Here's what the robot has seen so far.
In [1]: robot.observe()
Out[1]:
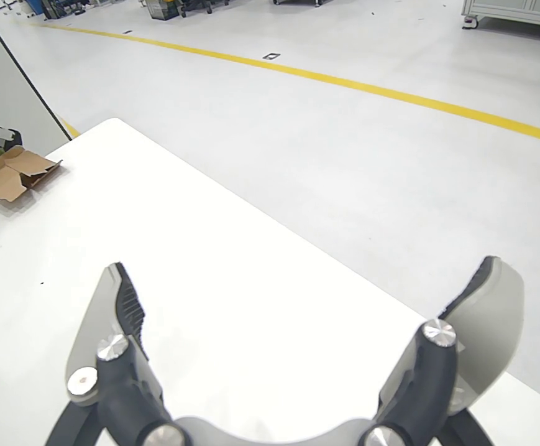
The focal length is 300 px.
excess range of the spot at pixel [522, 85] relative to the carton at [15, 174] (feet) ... 3.3
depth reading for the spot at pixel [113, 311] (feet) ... 0.3
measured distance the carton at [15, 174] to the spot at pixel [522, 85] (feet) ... 7.8
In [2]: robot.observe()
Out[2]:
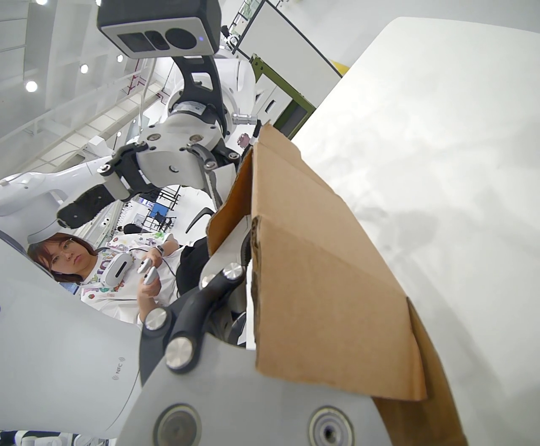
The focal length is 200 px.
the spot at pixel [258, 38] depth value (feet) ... 4.2
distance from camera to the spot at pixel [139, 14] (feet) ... 0.3
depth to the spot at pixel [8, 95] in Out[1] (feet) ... 4.4
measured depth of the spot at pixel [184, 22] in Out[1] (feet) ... 11.0
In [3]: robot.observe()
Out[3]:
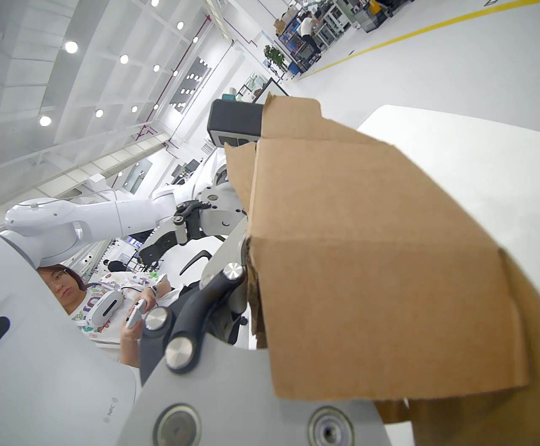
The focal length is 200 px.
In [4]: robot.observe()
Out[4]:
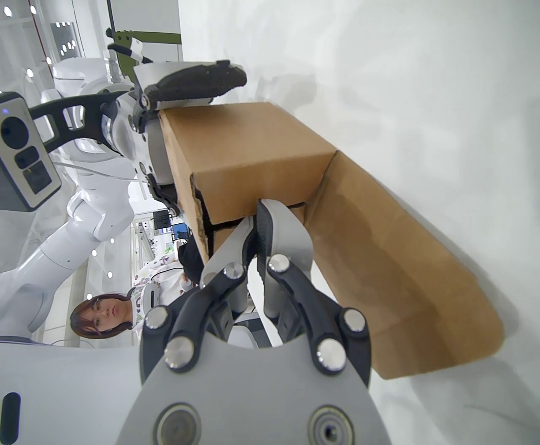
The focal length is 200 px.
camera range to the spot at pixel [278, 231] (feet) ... 0.3
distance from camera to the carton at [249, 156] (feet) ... 0.3
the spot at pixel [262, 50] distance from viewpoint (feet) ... 0.5
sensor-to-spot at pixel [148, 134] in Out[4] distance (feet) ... 0.5
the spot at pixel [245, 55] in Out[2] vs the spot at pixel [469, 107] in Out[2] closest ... spot at pixel [469, 107] in Out[2]
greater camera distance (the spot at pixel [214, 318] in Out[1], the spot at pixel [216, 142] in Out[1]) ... spot at pixel [216, 142] in Out[1]
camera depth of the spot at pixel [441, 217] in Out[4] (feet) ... 0.2
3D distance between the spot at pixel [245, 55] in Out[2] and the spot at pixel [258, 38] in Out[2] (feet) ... 0.4
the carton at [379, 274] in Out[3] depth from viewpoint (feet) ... 0.2
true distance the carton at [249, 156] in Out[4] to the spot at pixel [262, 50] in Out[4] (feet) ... 0.4
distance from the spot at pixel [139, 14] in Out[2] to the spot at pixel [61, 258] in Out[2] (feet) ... 3.3
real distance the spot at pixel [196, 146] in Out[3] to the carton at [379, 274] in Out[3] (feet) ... 23.1
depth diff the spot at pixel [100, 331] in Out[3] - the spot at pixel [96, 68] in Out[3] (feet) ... -11.3
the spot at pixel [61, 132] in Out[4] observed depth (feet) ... 0.5
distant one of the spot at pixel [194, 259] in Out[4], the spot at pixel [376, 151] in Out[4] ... spot at pixel [194, 259] in Out[4]
